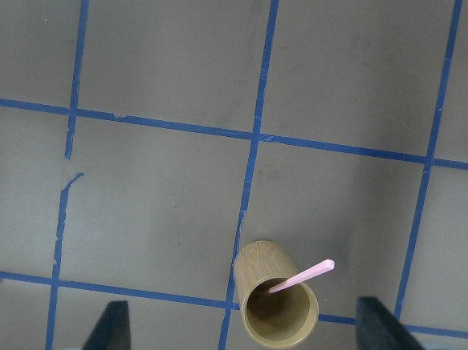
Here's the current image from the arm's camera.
teleop check: sideways distance from claw to the cup? Report lengths in millimetres. Right: 66 millimetres
How far should the end effector advance along its axis to be level with the cup? Report lengths in millimetres. 268 millimetres
State the up/down offset of the cup from the gripper's pointing line in the tool frame. Report lengths in millimetres. Down: 143 millimetres
